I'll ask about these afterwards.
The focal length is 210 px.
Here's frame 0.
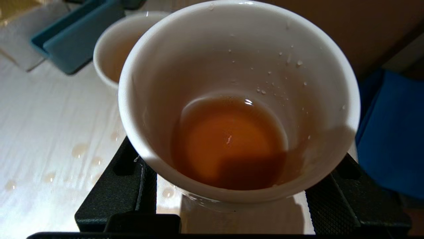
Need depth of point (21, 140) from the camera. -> 248mm
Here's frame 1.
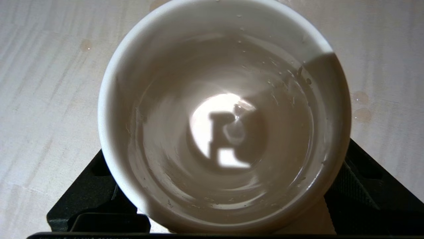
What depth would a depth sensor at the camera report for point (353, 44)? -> 169mm
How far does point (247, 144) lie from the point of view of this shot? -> 131mm
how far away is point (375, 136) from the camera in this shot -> 155mm
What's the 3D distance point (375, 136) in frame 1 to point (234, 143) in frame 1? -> 109mm
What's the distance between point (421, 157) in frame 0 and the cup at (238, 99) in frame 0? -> 592mm
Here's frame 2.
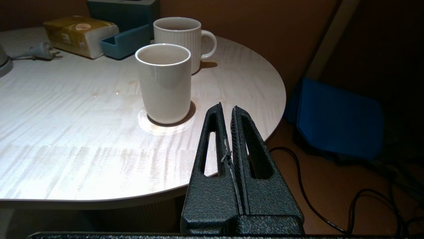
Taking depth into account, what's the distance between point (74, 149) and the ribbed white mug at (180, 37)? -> 250mm
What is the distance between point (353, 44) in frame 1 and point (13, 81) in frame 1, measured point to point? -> 297mm
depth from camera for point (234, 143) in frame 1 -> 132mm
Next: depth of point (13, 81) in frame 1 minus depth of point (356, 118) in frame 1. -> 35mm
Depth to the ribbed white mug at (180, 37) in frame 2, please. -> 386mm
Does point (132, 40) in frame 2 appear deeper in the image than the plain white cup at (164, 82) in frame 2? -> yes
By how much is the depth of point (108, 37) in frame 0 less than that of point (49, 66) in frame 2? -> 256mm
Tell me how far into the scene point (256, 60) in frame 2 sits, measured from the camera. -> 522mm
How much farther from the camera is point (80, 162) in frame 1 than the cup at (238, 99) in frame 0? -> 49mm
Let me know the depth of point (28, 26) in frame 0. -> 269mm
